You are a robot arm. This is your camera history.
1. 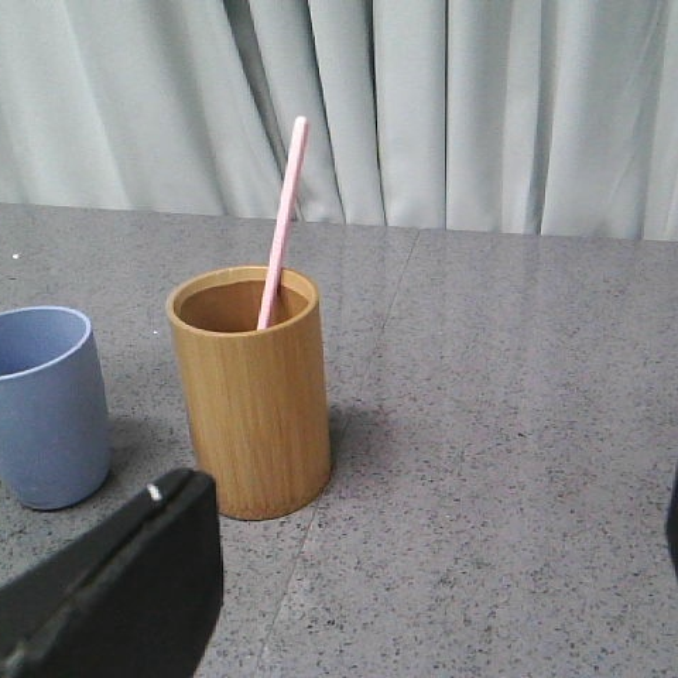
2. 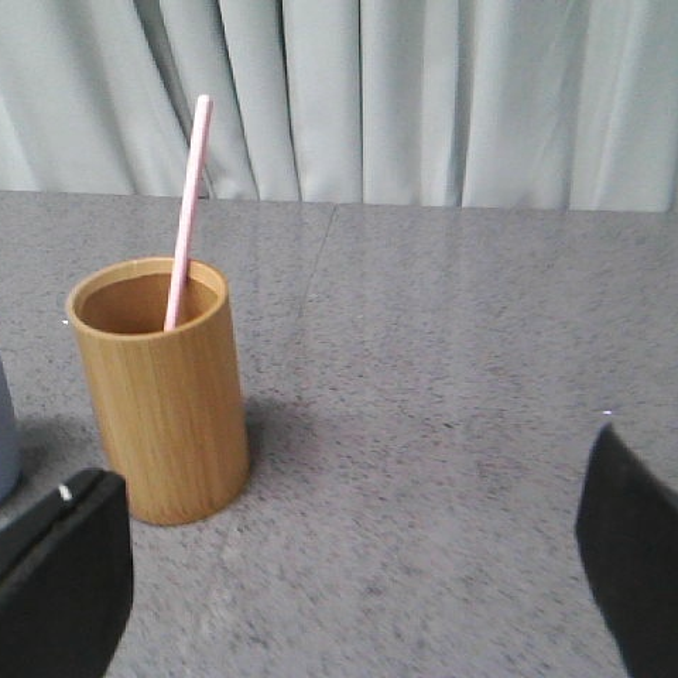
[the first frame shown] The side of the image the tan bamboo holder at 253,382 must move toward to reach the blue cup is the left.
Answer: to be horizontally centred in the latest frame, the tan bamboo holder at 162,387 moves right.
